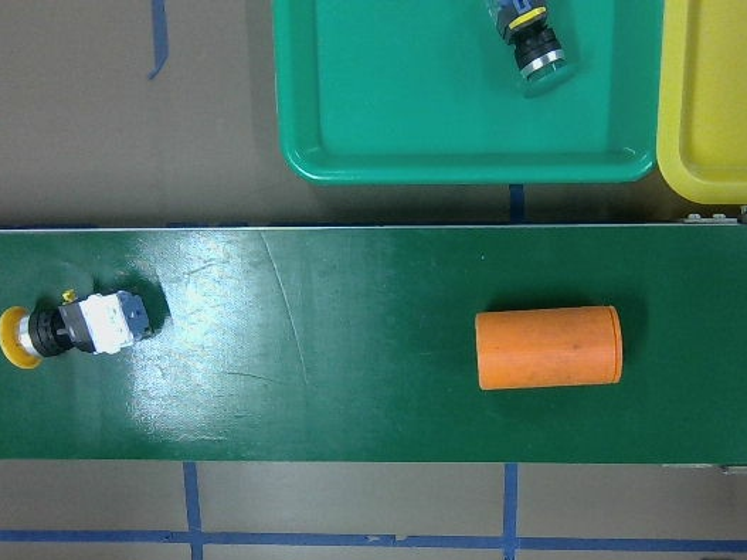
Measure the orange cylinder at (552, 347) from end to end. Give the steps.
Physical size ≈ 8.2 cm
Endpoints: (476, 351), (621, 344)
Apparent size = √((621 - 476)² + (351 - 344)²) = 145 px
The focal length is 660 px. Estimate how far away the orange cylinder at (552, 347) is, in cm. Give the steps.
Distance = focal length × physical size / apparent size = 660 × 8.2 / 145 = 37.3 cm
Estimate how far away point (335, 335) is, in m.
0.413
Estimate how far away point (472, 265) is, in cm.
40.2
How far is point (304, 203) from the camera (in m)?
0.465
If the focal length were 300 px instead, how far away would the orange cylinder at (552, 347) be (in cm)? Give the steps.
Distance = focal length × physical size / apparent size = 300 × 8.2 / 145 = 17.0 cm
